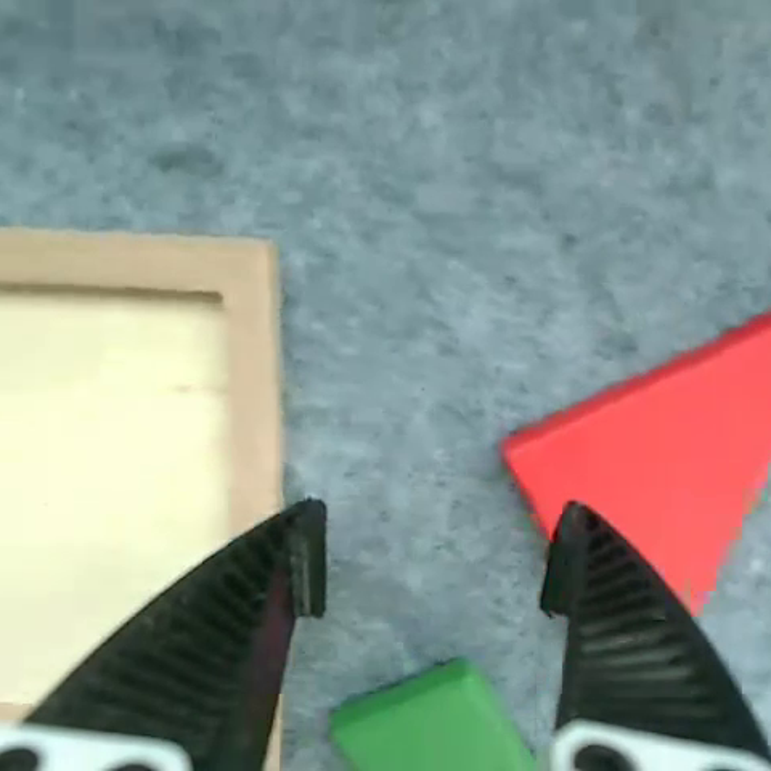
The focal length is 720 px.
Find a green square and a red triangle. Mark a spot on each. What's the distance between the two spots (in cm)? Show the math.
Green square: at (440, 722), depth: about 15.6 cm
Red triangle: at (669, 453), depth: about 14.0 cm
Offset in the image plane: about 7.3 cm
Depth offset = 15.6 - 14.0 = 1.6 cm
Total distance = sqrt(offset in the image plane^2 + depth offset^2) = sqrt(7.3^2 + 1.6^2) = 7.5 cm
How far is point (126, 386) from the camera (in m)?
0.148
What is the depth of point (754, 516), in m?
0.151
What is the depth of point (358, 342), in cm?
14.6
